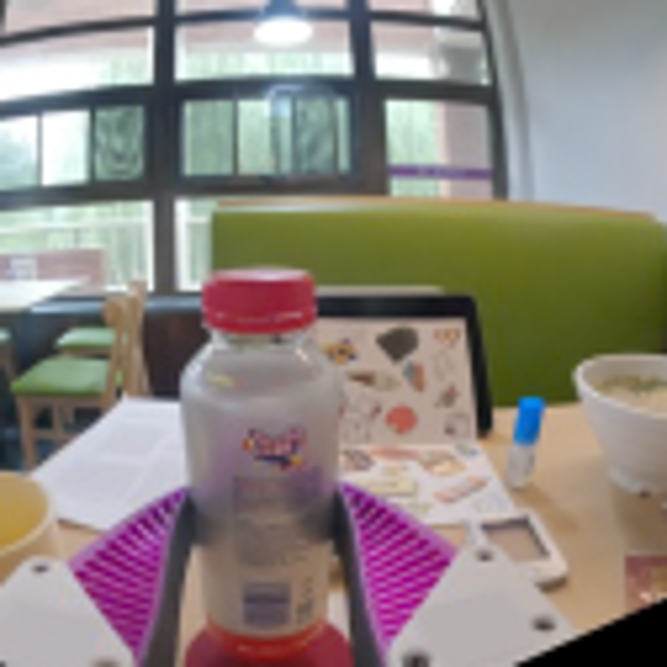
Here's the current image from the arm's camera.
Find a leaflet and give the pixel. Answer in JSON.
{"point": [436, 484]}
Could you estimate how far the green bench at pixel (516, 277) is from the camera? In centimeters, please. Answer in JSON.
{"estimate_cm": 106.8}
